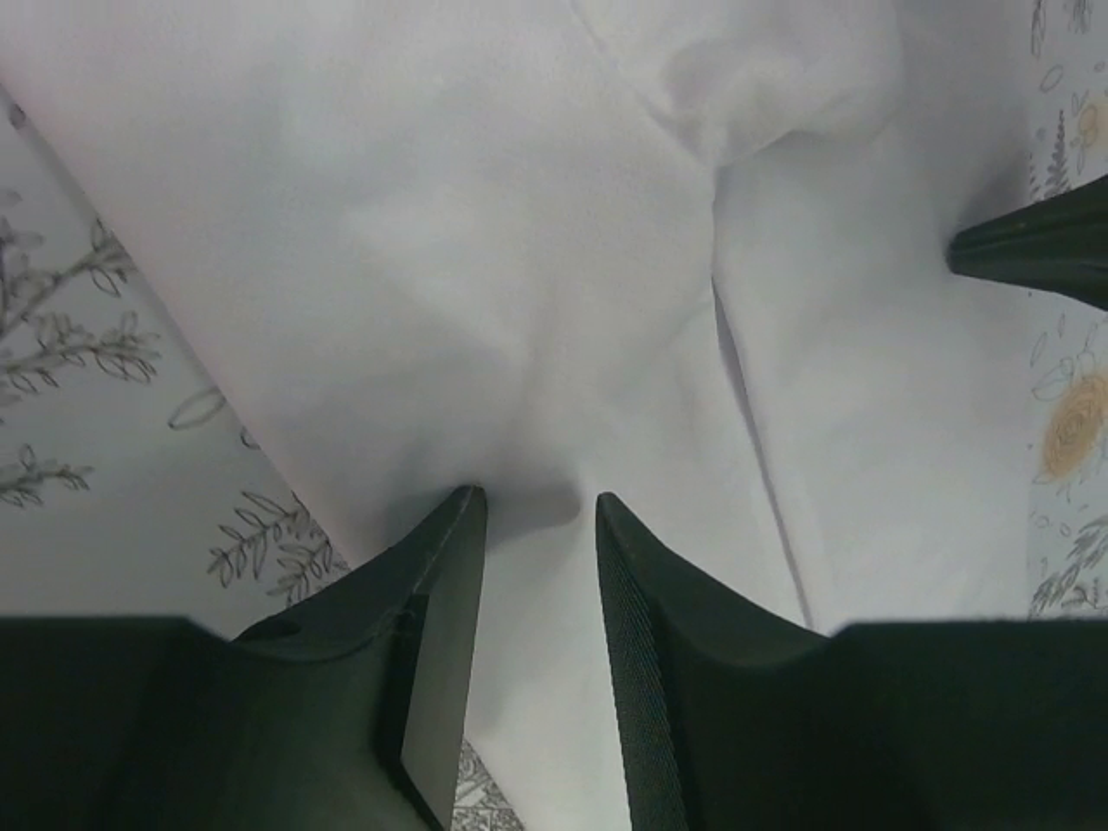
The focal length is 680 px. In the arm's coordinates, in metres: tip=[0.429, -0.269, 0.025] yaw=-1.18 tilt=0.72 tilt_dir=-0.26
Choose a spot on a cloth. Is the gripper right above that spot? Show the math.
Cloth: pixel (433, 229)
Spot straight below the gripper: (517, 489)
Error right in the image ≈ -0.017 m
Error up in the image ≈ 0.058 m
Image right, in the arm's axes = (cos(yaw), sin(yaw)) = (cos(-1.18), sin(-1.18)) = (0.381, -0.925)
Image up, in the arm's axes = (-sin(yaw), cos(yaw)) = (0.925, 0.381)
Move = error right × image right + error up × image up = -0.017 × (0.381, -0.925) + 0.058 × (0.925, 0.381) = (0.047, 0.038) m
Target = tip + move = (0.429, -0.269) + (0.047, 0.038) = (0.476, -0.231) m
Distance to move = √(0.047² + 0.038²) = 0.060 m
Lined up (within 0.02 m)? 0.060 ≥ 0.02, so no
